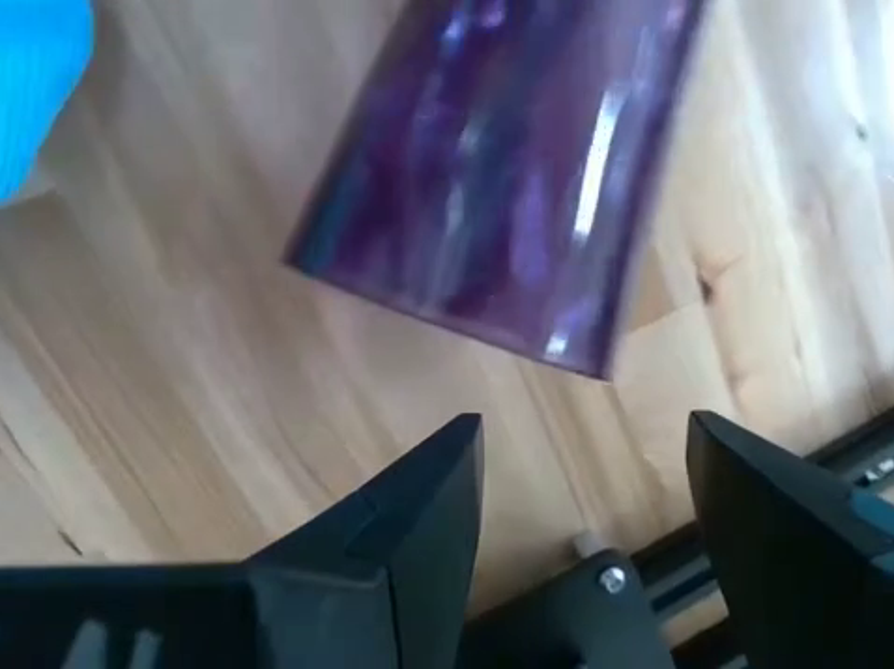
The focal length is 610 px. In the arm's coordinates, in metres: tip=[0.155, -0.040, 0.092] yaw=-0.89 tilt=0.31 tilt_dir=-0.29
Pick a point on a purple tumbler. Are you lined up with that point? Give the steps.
Purple tumbler: pixel (526, 81)
Going straight down, the gripper lands at: (492, 335)
Error right in the picture ≈ 0.010 m
Error up in the picture ≈ 0.082 m
Picture right, in the arm's axes = (cos(yaw), sin(yaw)) = (cos(-0.89), sin(-0.89)) = (0.629, -0.777)
Picture up, in the arm's axes = (-sin(yaw), cos(yaw)) = (0.777, 0.629)
Move = error right * picture right + error up * picture up = 0.010 * (0.629, -0.777) + 0.082 * (0.777, 0.629) = (0.070, 0.044) m
Goal = tip + move = (0.155, -0.040) + (0.070, 0.044) = (0.225, 0.004) m
Length of the move = sqrt(0.070^2 + 0.044^2) = 0.083 m
Lined up (within 0.02 m)? 0.083 >= 0.02, so no
